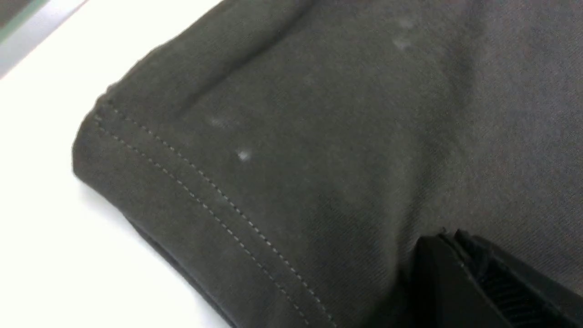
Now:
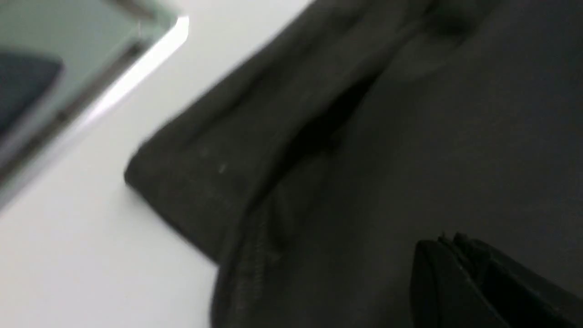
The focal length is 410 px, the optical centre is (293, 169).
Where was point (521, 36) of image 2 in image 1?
out of view
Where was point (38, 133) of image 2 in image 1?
out of view
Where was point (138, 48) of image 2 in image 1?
out of view
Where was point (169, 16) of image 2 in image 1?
out of view
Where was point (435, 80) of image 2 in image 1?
out of view
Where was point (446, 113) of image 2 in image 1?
out of view
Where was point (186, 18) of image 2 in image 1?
out of view
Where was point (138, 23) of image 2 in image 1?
out of view
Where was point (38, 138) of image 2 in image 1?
out of view
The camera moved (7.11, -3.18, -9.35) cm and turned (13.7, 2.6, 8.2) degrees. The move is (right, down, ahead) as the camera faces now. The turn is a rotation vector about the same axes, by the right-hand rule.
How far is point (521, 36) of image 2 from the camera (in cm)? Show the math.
Same point in image 1: out of view, so can't triangulate
Depth by eye ≈ 23.2 cm
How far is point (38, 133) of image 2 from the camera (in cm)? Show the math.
Same point in image 1: out of view, so can't triangulate
Depth by eye ≈ 22.7 cm
